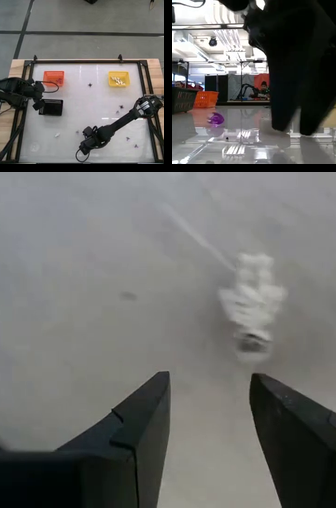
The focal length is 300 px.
In terms of distance to the camera, between pixel [142, 355] and the whitish trinket near [252, 303] the larger belongs to pixel [142, 355].
In camera coordinates, pixel [291, 399] has a depth of 8.1 cm.
Relative to the camera, pixel [283, 193] sits at a depth of 9.2 cm.
The segment joining pixel [97, 432] and the whitish trinket near [252, 303] has a length of 6.1 cm.
Comparing how far pixel [97, 432] and pixel [192, 461] are from the camera, the farther is pixel [192, 461].
The distance between the lens and pixel [108, 216] is 11.5 cm.
The Euclidean distance from pixel [291, 399] to pixel [192, 461] measures 6.4 cm.
